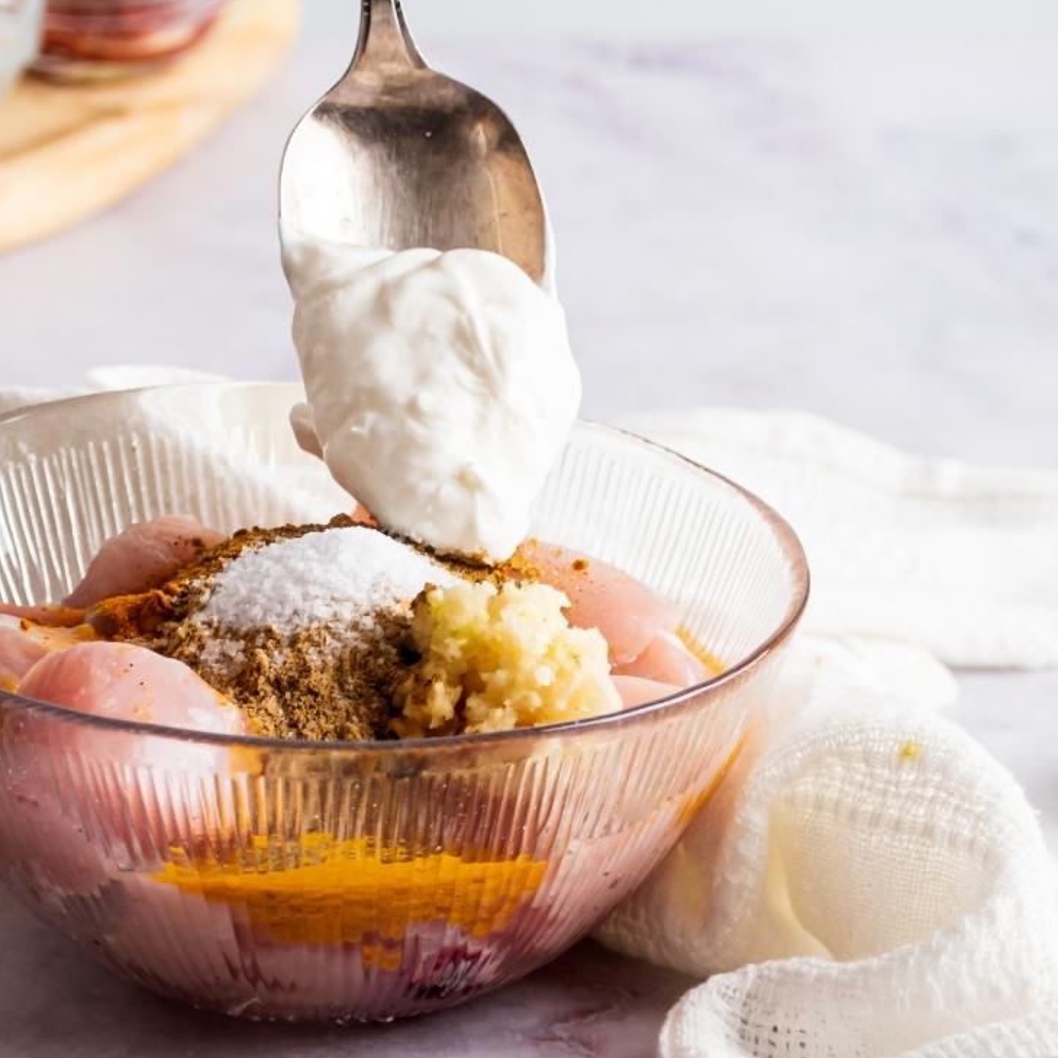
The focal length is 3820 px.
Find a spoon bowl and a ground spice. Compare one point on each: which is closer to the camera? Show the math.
Spoon bowl: at (413, 167), depth ≈ 77.6 cm
Ground spice: at (283, 658), depth ≈ 65.1 cm
Depths: 65.1 < 77.6
Answer: ground spice
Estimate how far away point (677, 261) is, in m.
1.02
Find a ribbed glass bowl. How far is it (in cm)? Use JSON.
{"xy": [281, 809], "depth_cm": 62.3}
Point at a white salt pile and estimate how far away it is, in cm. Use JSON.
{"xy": [316, 583], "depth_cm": 66.0}
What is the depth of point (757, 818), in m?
0.68
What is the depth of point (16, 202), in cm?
102.2
